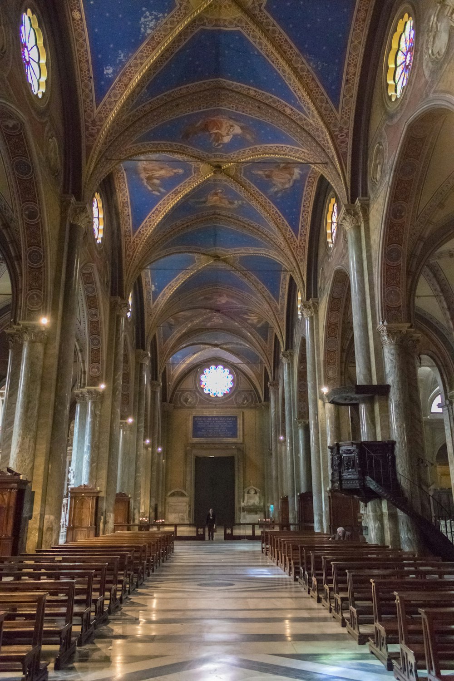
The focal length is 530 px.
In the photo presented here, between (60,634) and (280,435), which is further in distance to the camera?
(280,435)

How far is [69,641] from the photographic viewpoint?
5.53 meters

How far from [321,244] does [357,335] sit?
7199 millimetres

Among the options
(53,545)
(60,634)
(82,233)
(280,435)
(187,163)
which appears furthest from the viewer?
(280,435)

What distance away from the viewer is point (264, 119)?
53.9 feet

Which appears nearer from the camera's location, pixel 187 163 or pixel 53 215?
pixel 53 215

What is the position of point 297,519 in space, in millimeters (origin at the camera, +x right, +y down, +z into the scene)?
(3174, 8051, 23906)

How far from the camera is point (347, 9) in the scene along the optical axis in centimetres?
1333

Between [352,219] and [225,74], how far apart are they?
5.77 metres

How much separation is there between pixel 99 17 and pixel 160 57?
5.87ft

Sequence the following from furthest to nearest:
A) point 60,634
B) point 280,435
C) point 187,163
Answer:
point 280,435
point 187,163
point 60,634

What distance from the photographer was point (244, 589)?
10172mm

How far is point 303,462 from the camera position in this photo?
23719 millimetres

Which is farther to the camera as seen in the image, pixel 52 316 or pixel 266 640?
pixel 52 316

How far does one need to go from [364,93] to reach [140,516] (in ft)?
72.6

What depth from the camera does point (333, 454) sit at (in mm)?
13055

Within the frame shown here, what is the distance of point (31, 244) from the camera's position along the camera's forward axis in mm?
13117

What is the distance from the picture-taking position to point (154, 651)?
5707 mm

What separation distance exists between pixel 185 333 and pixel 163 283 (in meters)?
7.93

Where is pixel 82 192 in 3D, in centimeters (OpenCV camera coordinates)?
(-398, -409, 1469)

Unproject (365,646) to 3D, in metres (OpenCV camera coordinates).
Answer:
(1.56, 3.44, 5.99)

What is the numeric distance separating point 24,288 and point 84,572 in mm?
8566

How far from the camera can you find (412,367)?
1307 cm
